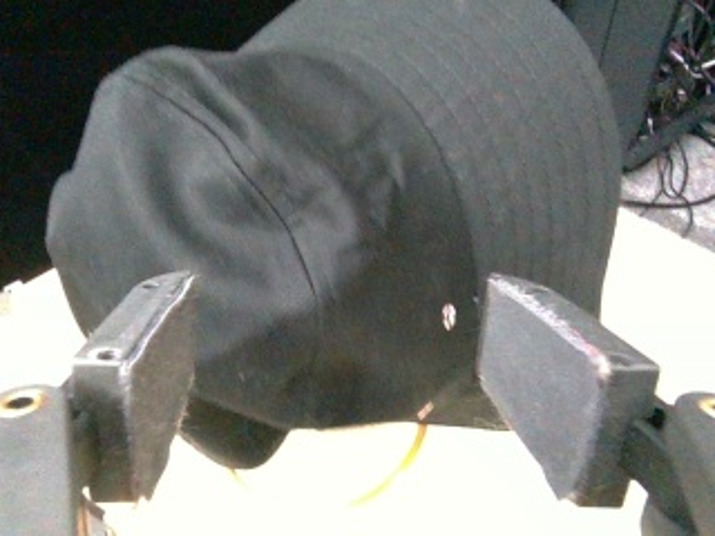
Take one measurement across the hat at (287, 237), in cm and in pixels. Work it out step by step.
Real size ≈ 22.4 cm
Opposite edges: (75, 310), (615, 127)
Size in pixels = √((615 - 75)² + (310 - 127)²) = 570 px
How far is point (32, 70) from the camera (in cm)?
89.7
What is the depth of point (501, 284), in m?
0.092
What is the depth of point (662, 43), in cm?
103.2
